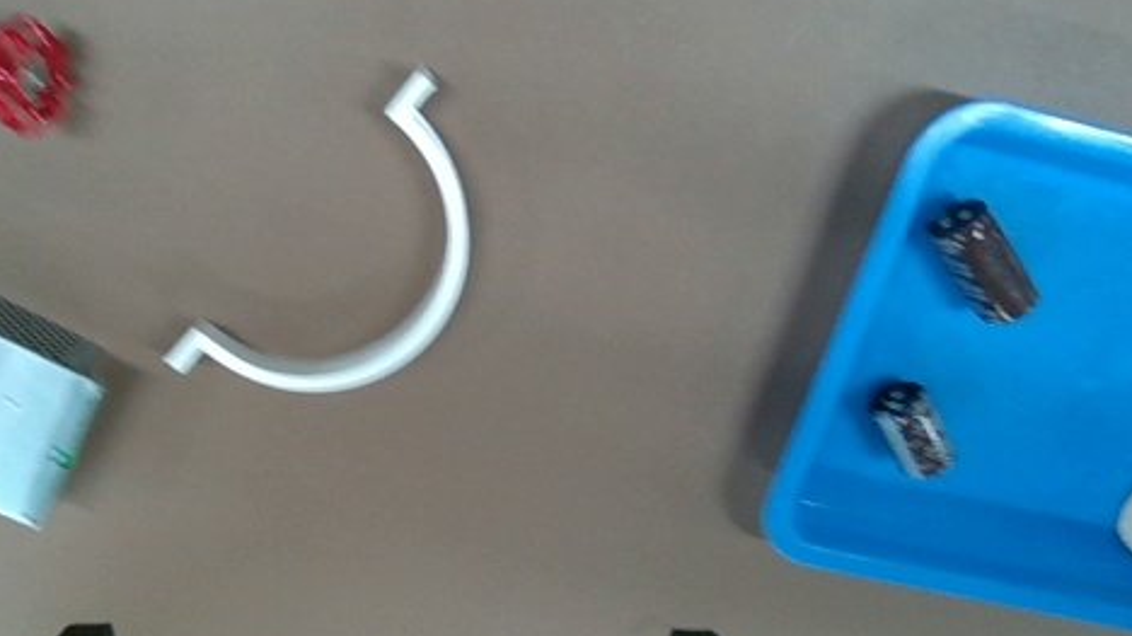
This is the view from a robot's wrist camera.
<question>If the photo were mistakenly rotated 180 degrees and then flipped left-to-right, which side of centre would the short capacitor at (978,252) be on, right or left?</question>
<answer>right</answer>
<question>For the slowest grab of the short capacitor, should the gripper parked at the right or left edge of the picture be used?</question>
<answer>left</answer>
